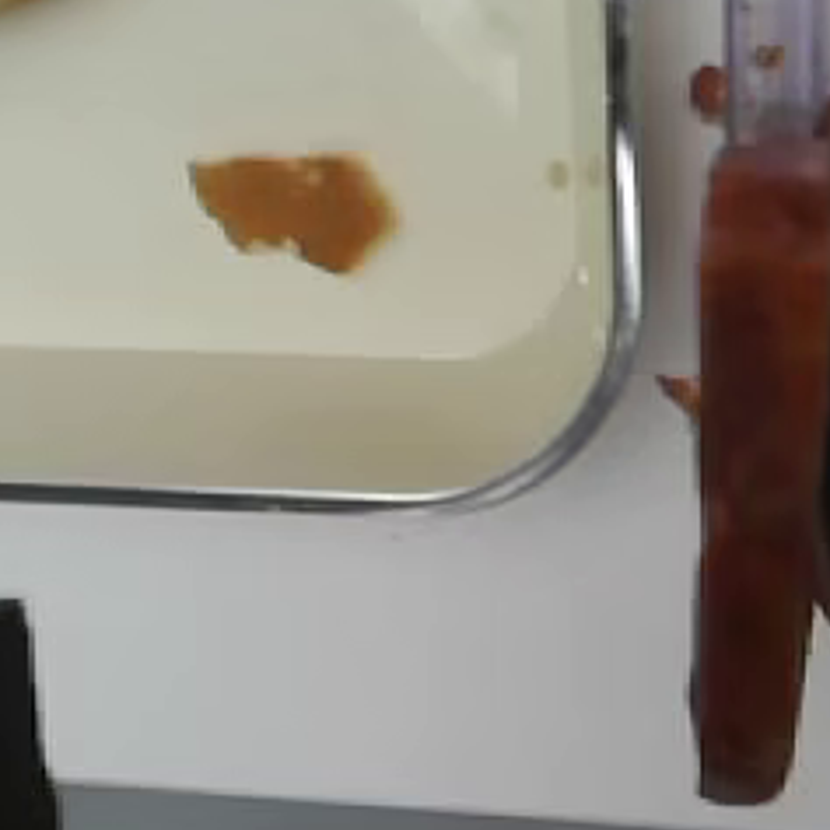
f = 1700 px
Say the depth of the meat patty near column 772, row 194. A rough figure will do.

150 millimeters.

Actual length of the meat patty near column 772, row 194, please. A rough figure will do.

58 millimeters.

